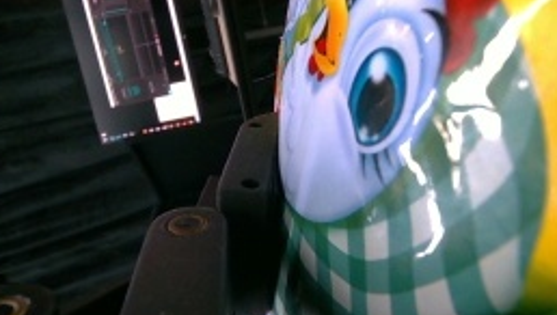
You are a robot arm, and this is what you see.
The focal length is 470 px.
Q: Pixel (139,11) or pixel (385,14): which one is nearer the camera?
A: It looks like pixel (385,14) is nearer.
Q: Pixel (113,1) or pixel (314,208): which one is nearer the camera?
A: It looks like pixel (314,208) is nearer.
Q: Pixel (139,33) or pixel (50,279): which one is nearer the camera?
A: It looks like pixel (139,33) is nearer.
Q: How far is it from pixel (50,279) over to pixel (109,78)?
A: 1.31 meters or so.
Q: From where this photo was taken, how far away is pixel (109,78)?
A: Looks like 1.78 meters.
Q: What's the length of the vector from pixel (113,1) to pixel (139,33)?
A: 0.14 meters
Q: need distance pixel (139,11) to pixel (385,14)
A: About 1.79 meters, straight-line.
